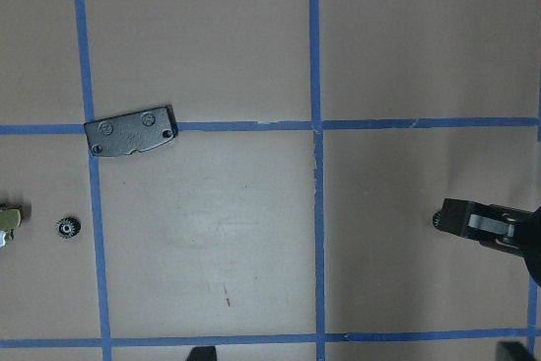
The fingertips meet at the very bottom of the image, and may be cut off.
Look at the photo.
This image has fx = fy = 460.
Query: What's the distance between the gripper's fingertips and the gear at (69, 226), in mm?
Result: My estimate: 432mm.
